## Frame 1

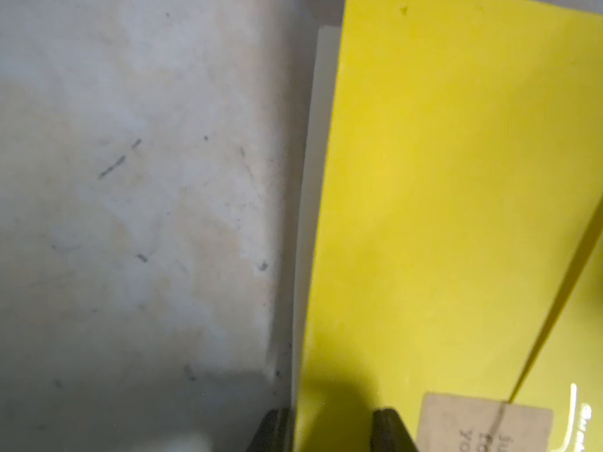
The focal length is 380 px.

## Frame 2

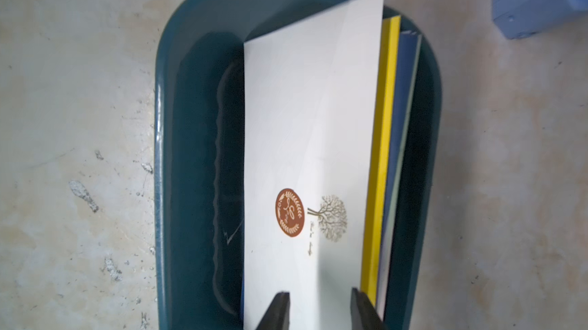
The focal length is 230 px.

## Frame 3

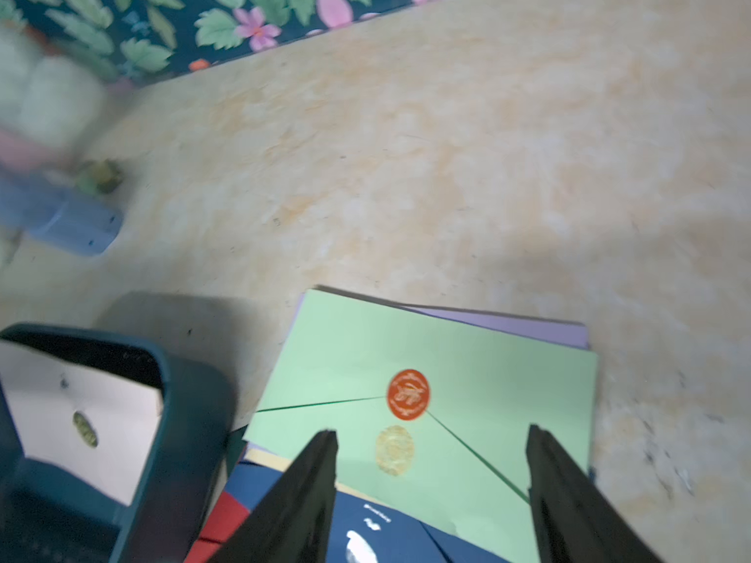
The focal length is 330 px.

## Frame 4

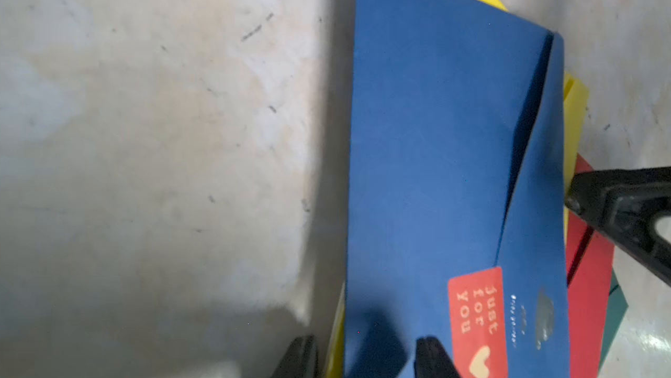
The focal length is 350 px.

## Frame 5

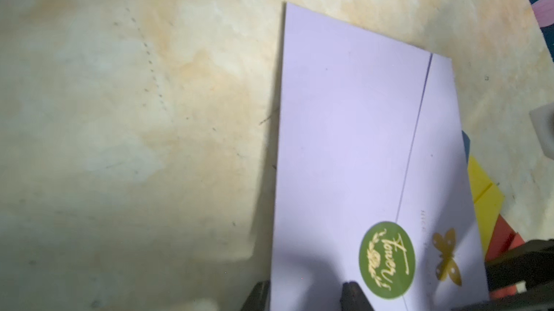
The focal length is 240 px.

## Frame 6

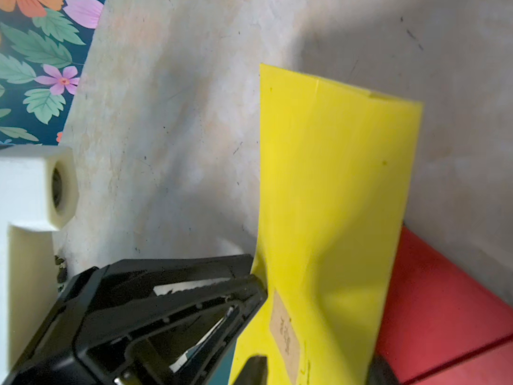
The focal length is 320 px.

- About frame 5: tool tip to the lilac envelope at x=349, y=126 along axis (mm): 48
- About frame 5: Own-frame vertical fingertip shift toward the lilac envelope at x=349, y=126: up
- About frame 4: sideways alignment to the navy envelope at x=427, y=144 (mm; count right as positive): 17
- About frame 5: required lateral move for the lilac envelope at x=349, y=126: right
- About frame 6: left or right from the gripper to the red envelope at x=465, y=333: right
